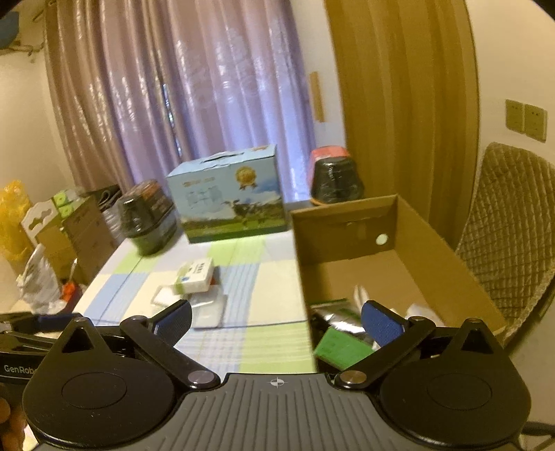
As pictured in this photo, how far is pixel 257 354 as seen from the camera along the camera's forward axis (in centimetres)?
37.8

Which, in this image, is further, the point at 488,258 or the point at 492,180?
the point at 488,258

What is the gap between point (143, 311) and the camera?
0.493m

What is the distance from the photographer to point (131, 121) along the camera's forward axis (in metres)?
1.348

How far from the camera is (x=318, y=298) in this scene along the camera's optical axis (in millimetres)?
454

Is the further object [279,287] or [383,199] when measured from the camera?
[279,287]

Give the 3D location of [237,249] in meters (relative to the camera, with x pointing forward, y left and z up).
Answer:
(0.631, 0.096, -0.022)

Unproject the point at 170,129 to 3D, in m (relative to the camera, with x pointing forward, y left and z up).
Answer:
(1.374, 0.641, 0.669)

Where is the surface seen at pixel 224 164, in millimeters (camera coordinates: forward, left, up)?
(568, 118, 174)

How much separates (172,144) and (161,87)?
37.4cm

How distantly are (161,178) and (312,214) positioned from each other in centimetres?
142.8

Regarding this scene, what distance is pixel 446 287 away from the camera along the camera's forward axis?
1.040 ft

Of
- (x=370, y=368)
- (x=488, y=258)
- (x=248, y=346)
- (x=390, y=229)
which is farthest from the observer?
(x=488, y=258)

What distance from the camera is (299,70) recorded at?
122.0cm

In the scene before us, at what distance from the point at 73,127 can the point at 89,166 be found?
13.50 inches

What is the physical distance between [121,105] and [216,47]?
2.297 feet

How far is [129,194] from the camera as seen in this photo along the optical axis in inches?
24.82

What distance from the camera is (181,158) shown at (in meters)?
1.480

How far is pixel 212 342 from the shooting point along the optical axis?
16.13 inches

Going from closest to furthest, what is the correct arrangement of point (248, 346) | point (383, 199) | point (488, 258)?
point (248, 346) < point (383, 199) < point (488, 258)

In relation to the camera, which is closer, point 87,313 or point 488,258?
point 87,313

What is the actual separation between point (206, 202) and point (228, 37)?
1172 millimetres

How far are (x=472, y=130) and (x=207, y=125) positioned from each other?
4.456 ft
